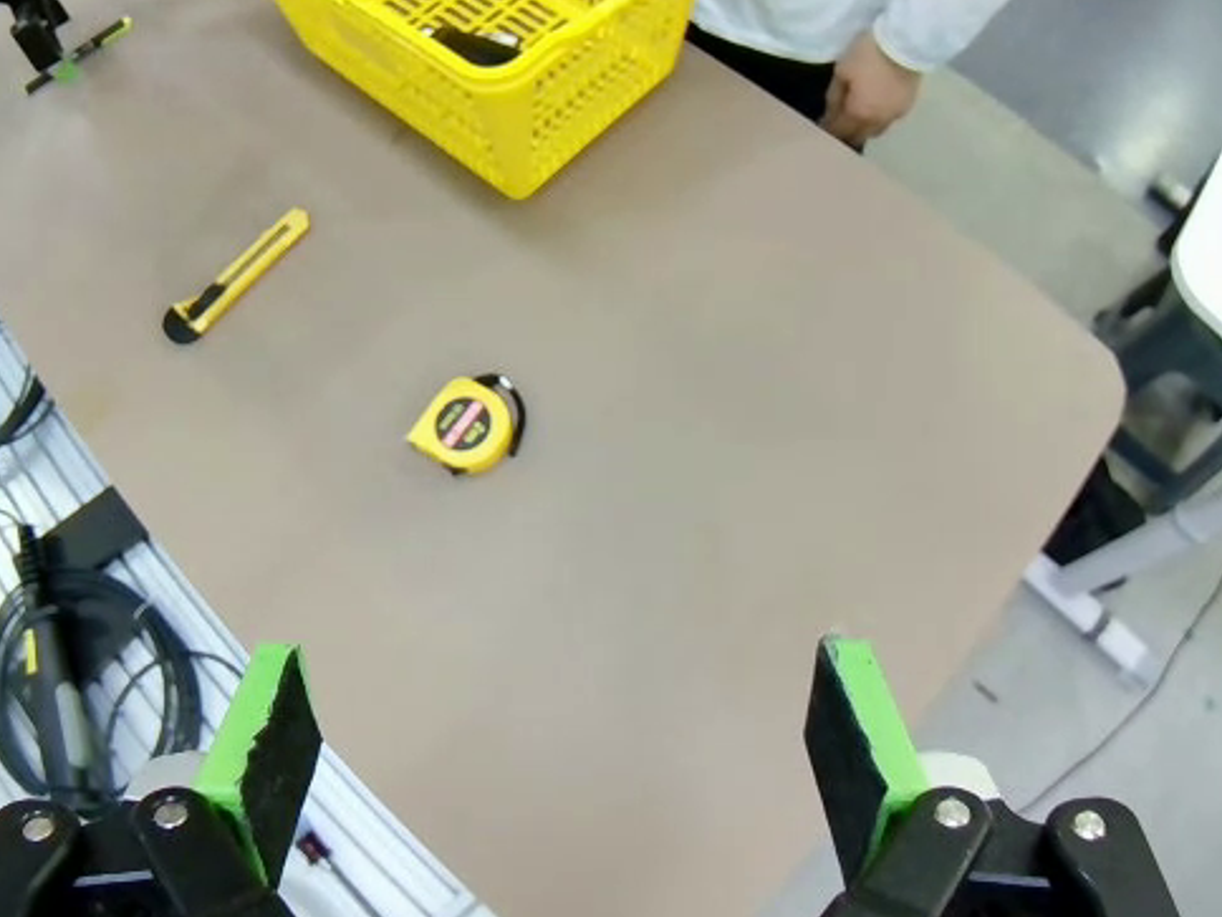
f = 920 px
**What's the distance to the tape measure @ (470, 425) from the camera position (inches)? Roughly is fine. Format: JSON**
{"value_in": 24}

**Would the tape measure @ (470, 425) go between two walls 4 in apart? Format: JSON**
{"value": true}

